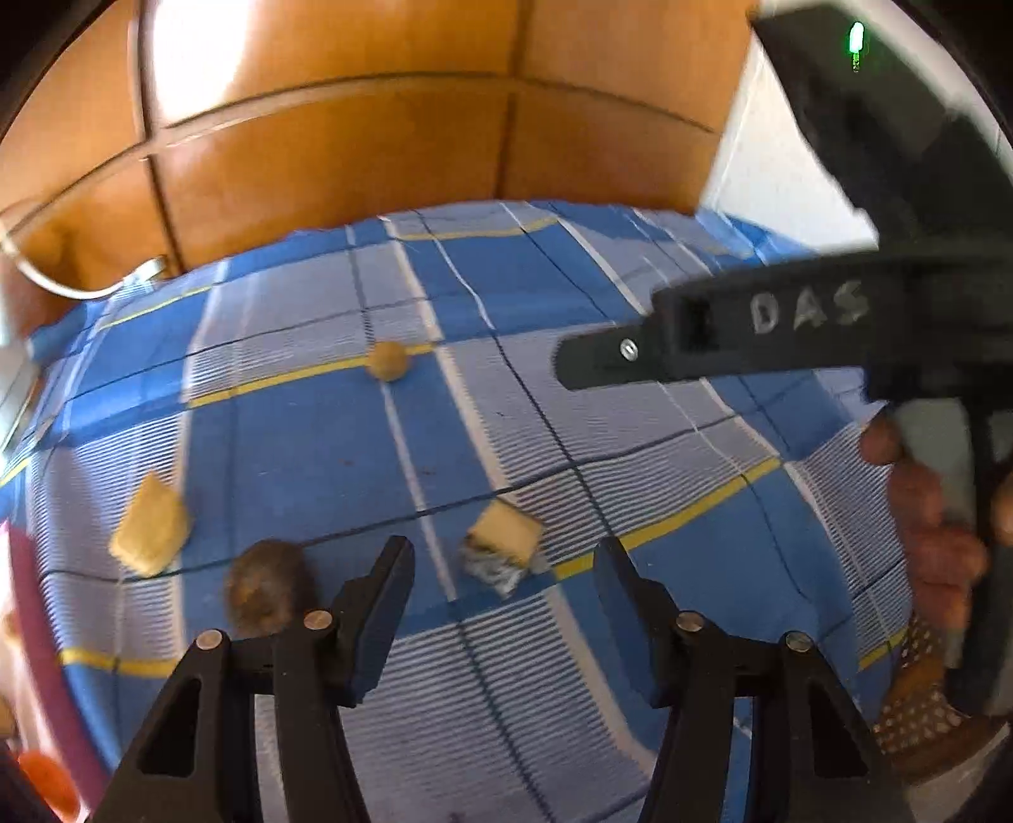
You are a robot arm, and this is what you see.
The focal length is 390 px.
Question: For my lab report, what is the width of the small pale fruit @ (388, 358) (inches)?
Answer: 1.0in

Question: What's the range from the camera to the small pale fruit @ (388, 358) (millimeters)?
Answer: 208mm

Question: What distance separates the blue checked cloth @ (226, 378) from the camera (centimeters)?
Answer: 20.0cm

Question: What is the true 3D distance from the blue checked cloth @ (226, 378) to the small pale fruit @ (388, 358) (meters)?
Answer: 0.113m

